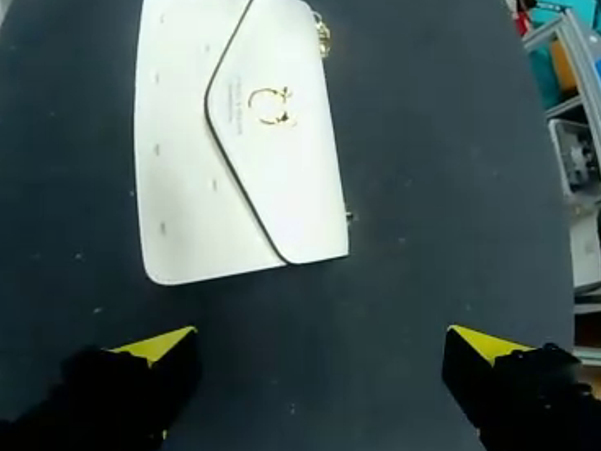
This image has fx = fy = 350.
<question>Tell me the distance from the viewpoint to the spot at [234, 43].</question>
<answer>About 20.0 cm</answer>
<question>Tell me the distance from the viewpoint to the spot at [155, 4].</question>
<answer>About 18.1 cm</answer>
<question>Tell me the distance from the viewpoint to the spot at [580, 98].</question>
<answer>About 113.2 cm</answer>
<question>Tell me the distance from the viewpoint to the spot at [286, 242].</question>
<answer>About 20.2 cm</answer>
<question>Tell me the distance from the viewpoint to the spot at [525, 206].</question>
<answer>About 35.6 cm</answer>
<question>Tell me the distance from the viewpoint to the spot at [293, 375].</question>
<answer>About 24.6 cm</answer>
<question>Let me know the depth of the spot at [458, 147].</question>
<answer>About 32.8 cm</answer>
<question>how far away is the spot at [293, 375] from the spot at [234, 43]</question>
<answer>About 23.9 cm</answer>
